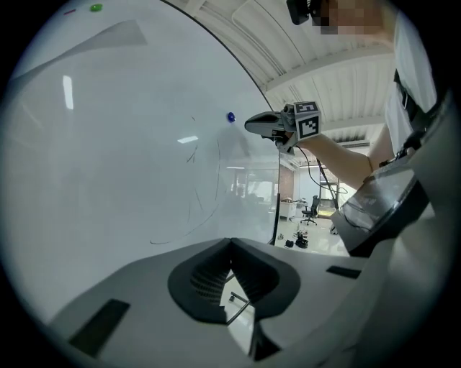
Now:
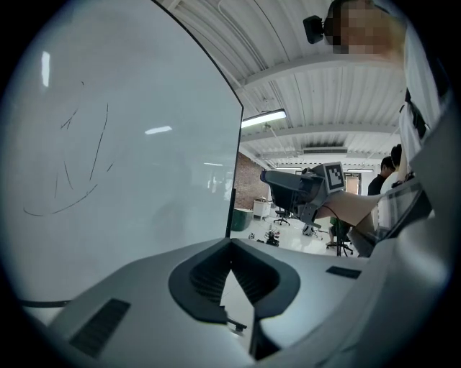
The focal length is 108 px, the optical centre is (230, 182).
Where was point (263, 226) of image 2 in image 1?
[290, 227]
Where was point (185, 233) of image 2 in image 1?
[255, 231]
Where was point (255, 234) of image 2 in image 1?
[284, 235]
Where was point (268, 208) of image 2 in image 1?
[294, 209]
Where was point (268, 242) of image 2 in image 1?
[296, 242]
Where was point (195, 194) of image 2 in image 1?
[261, 200]
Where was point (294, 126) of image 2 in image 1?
hidden
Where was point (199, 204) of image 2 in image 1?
[262, 208]
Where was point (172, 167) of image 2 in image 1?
[252, 183]
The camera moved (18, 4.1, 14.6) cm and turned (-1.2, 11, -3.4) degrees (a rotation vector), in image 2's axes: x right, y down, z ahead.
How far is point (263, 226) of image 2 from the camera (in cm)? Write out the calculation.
Match in image 1: (290, 227)
Lens distortion: too large to triangulate
Estimated depth ≈ 371.0 cm
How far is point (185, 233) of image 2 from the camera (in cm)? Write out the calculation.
Match in image 1: (255, 231)
Lens distortion: too large to triangulate
Estimated depth ≈ 37.0 cm
